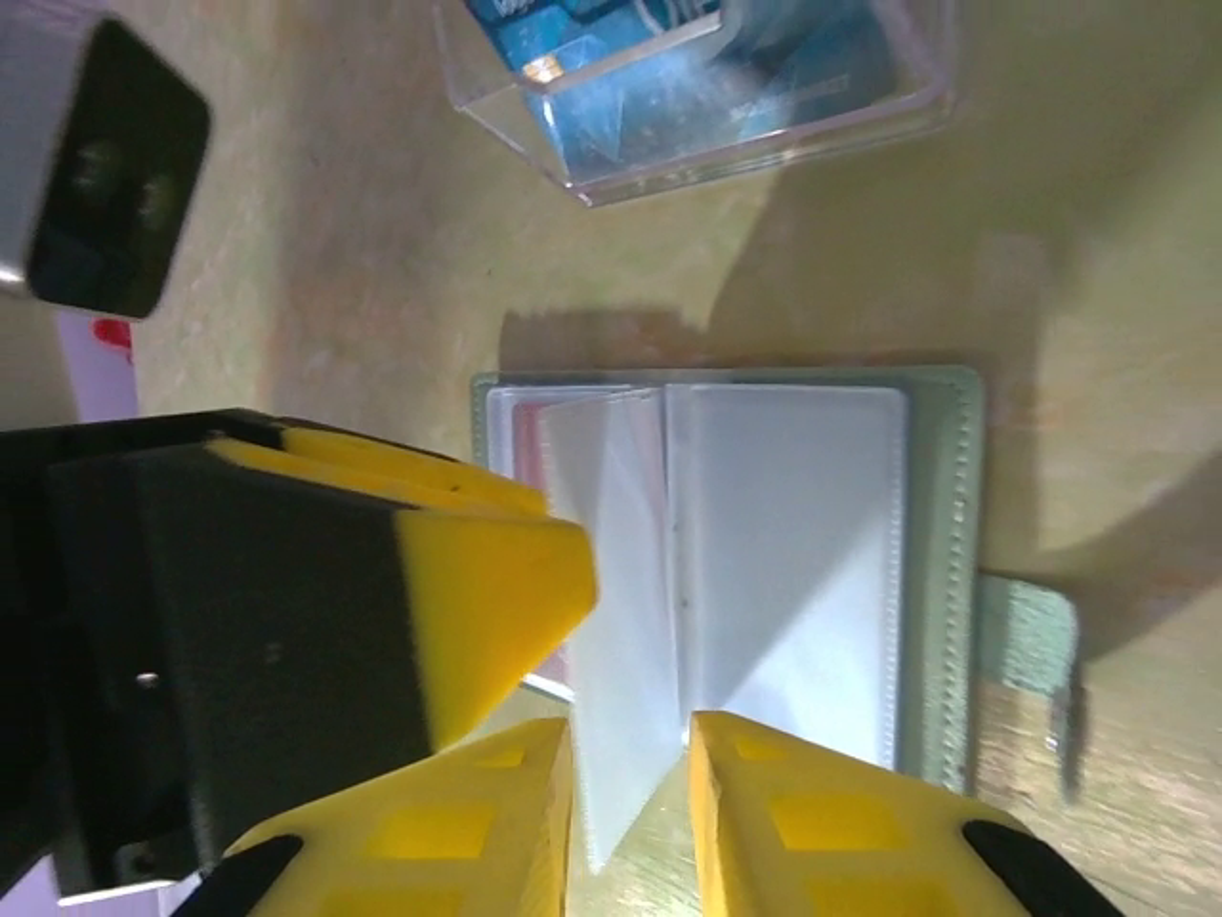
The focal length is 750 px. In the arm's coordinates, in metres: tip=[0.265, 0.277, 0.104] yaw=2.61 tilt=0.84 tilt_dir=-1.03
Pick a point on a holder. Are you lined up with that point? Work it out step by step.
Holder: pixel (936, 554)
Spot straight below the gripper: (911, 611)
Error right in the image ≈ 0.005 m
Error up in the image ≈ 0.012 m
Image right, in the arm's axes = (cos(yaw), sin(yaw)) = (cos(2.61), sin(2.61)) = (-0.862, 0.507)
Image up, in the arm's axes = (-sin(yaw), cos(yaw)) = (-0.507, -0.862)
Move = error right × image right + error up × image up = 0.005 × (-0.862, 0.507) + 0.012 × (-0.507, -0.862) = (-0.010, -0.008) m
Goal = tip + move = (0.265, 0.277) + (-0.010, -0.008) = (0.255, 0.269) m
Length of the move = √((-0.010)² + (-0.008)²) = 0.013 m
Lined up (within 0.02 m)? 0.013 < 0.02, so yes
